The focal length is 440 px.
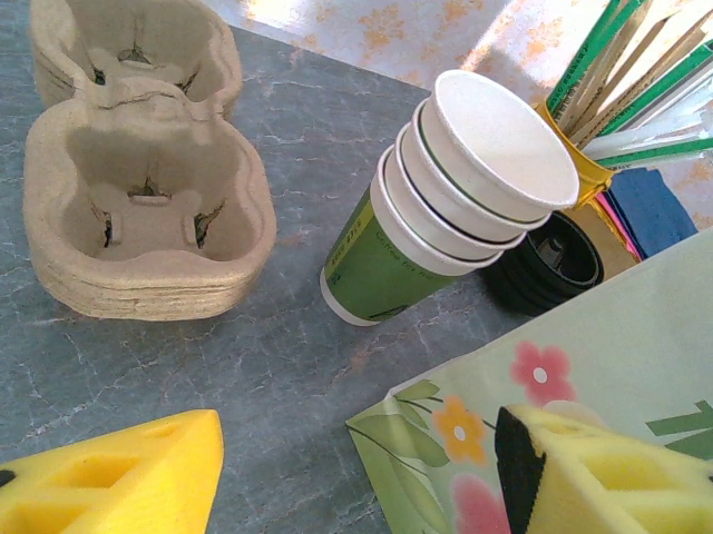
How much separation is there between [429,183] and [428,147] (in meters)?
0.016

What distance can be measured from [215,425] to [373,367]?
21.7cm

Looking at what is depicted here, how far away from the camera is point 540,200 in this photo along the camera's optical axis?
189 mm

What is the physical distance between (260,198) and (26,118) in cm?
17.7

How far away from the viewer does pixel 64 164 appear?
186mm

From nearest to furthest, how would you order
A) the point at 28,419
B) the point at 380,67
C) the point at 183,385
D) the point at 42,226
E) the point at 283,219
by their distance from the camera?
1. the point at 42,226
2. the point at 28,419
3. the point at 183,385
4. the point at 283,219
5. the point at 380,67

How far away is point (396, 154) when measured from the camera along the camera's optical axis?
22.2cm

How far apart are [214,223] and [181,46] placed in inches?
5.35

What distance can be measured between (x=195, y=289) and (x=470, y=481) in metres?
0.147

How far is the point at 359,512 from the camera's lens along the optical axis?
248 millimetres

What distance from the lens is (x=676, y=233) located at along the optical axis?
0.522 metres

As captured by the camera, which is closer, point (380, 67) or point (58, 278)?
point (58, 278)

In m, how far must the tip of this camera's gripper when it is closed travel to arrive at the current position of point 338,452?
0.182

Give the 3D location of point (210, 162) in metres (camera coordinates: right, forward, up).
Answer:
(-0.078, 0.241, 0.058)

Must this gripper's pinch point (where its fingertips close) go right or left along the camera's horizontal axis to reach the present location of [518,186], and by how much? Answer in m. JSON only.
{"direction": "right", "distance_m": 0.071}

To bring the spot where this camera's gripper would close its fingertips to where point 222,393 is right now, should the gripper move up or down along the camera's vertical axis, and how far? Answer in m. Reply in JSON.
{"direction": "down", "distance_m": 0.036}

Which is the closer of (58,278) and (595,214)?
(58,278)

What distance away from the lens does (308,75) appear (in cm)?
44.3

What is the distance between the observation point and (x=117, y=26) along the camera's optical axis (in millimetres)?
269

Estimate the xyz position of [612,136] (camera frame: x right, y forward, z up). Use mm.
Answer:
(234, 388, 118)

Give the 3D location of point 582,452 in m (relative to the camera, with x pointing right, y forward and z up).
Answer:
(0.037, 0.069, -0.029)

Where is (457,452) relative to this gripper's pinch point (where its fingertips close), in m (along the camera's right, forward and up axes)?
(0.047, 0.102, -0.048)

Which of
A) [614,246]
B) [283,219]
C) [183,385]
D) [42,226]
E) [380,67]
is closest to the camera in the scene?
[42,226]

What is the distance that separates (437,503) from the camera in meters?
0.211

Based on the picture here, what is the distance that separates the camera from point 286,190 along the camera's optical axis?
348 mm

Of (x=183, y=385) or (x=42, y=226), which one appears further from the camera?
(x=183, y=385)

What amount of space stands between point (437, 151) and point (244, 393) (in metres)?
0.169
